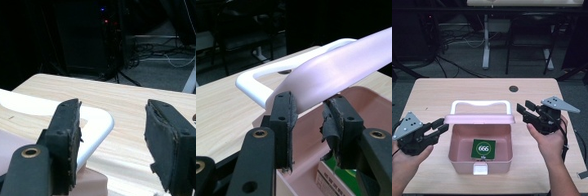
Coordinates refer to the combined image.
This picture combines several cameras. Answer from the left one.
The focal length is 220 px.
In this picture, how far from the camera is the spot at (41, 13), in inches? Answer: around 60.3 in
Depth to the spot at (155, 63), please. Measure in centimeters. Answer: around 199.9 cm
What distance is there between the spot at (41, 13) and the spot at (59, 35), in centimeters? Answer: around 21.8 cm
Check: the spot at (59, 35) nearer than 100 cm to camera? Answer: no
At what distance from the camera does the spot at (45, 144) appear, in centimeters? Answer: around 7.0 cm
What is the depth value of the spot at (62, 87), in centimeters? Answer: around 64.4 cm
